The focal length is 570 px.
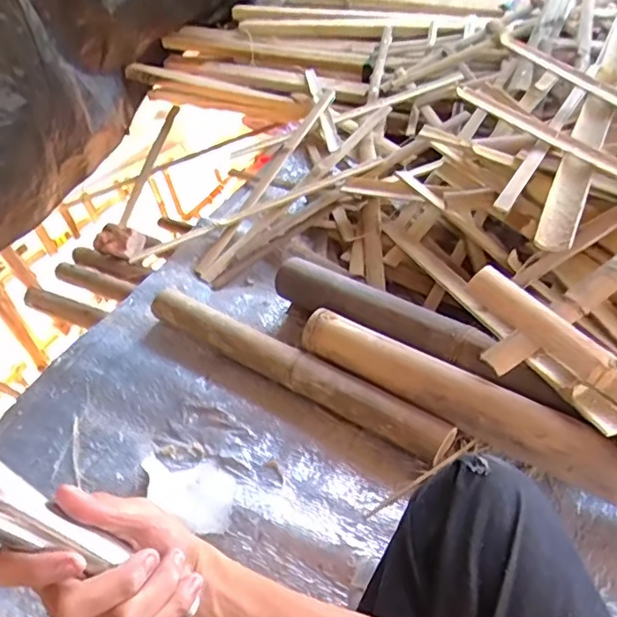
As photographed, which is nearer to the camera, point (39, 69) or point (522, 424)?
point (522, 424)

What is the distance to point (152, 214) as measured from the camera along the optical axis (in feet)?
6.105

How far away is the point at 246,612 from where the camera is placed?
15.33 inches

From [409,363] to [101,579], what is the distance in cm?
47.9

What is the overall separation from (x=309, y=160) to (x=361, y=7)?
1.515ft

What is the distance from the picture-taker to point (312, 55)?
1.413m

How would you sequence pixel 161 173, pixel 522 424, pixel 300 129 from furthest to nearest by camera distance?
pixel 161 173, pixel 300 129, pixel 522 424

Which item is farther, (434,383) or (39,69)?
(39,69)

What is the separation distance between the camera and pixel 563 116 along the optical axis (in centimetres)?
96.4

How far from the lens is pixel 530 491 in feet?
1.661

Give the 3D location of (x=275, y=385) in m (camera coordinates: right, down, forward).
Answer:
(-0.047, 0.111, 0.817)

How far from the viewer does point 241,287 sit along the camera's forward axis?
0.995 m

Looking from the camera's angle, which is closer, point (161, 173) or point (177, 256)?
point (177, 256)

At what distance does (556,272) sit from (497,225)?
12.8cm

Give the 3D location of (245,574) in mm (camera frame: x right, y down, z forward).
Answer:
(-45, 192, 407)

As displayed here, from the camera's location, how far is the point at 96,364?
34.66 inches

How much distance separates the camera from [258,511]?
0.675 metres

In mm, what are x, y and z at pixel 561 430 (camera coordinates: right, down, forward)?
(282, 136, 629)

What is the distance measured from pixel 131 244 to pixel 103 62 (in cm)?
60.6

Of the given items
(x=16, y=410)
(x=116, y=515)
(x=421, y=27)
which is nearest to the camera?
(x=116, y=515)

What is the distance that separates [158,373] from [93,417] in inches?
4.29

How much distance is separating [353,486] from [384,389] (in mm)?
133

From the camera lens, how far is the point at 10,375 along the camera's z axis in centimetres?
155.7
